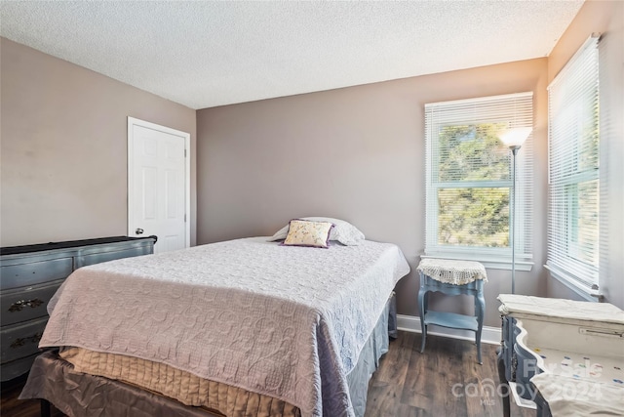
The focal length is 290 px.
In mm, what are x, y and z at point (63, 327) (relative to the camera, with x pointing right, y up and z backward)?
(-1298, -622, -1530)

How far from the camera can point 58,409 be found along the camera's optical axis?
1613mm

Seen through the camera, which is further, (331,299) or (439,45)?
(439,45)

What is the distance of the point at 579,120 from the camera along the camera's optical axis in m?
1.92

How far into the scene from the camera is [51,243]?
243cm

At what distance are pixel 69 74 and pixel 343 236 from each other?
290 centimetres

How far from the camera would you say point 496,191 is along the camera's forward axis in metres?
2.67

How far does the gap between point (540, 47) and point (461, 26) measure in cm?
83

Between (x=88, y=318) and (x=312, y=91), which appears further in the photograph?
(x=312, y=91)

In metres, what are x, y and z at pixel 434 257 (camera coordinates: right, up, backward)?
(1.17, -0.47, -2.80)

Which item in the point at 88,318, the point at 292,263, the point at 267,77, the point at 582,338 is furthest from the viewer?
the point at 267,77

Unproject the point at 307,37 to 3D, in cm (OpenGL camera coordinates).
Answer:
(-3, 131, -224)

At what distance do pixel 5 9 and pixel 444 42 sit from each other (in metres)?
3.08

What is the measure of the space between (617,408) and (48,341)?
231 centimetres

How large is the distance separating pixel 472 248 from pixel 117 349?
2784 millimetres

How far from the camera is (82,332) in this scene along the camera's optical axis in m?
1.49

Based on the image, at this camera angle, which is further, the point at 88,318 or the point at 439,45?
the point at 439,45

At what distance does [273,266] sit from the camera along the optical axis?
72.0 inches

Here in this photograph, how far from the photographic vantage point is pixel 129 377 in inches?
53.7

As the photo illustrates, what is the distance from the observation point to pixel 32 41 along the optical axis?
231cm

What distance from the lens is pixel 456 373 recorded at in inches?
83.2

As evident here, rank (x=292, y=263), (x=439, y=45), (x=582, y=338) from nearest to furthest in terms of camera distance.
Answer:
(x=582, y=338) < (x=292, y=263) < (x=439, y=45)

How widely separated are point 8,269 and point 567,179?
386 centimetres
